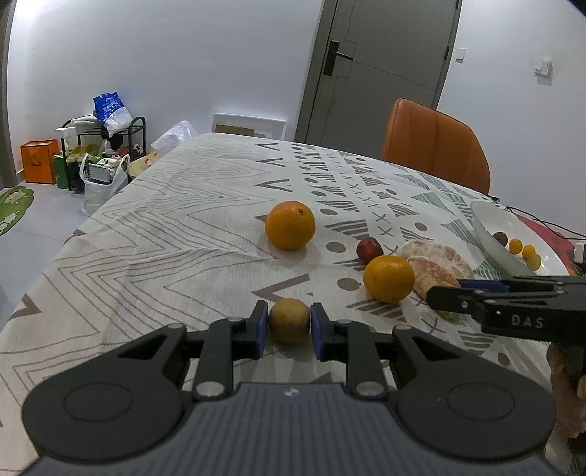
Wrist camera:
Query: Measure how far pixel (400, 90) and pixel (314, 204) are from each other.
Options: 301 centimetres | 164 centimetres
Result: 164 centimetres
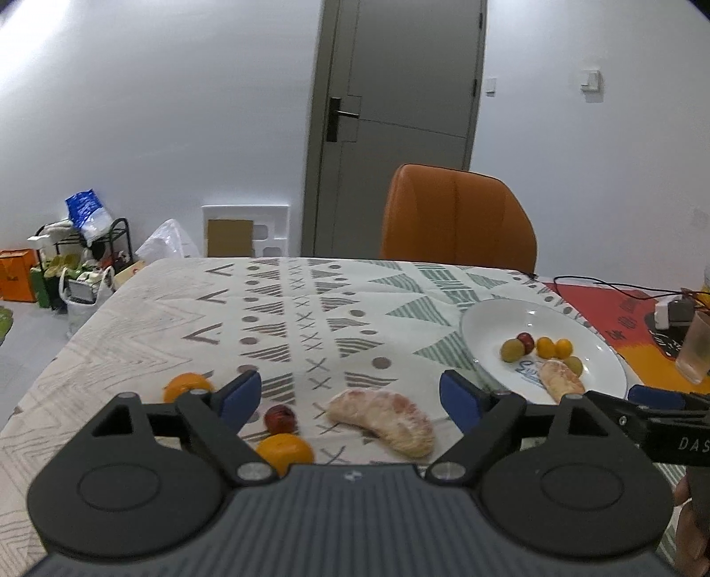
Query: Measure how far pixel (385, 451) and pixel (396, 71) are from each other.
Options: 1379 centimetres | 172 centimetres | 689 centimetres | 345 centimetres
Result: 172 centimetres
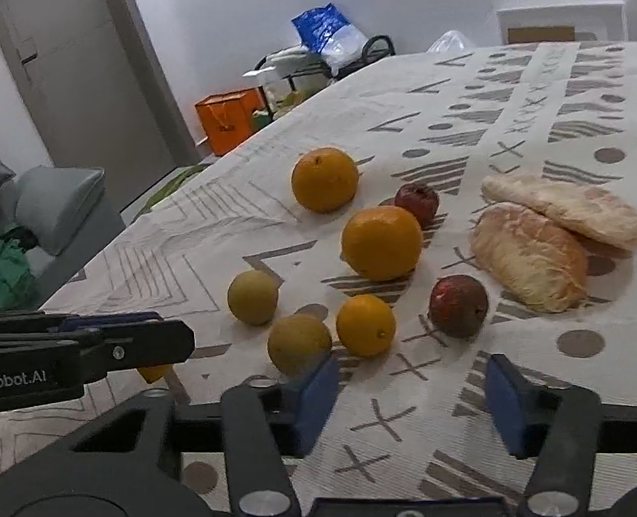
Query: Measure how far pixel (482, 167) and pixel (635, 404) are from each other.
Options: 8 centimetres | 18 centimetres
Result: 18 centimetres
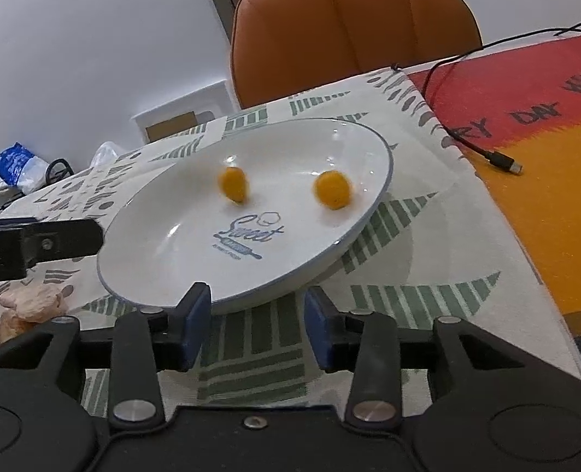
Query: Measure how far pixel (177, 145) and pixel (176, 272) are from each other.
Options: 105 centimetres | 28 centimetres | 54 centimetres | 204 centimetres
Result: 28 centimetres
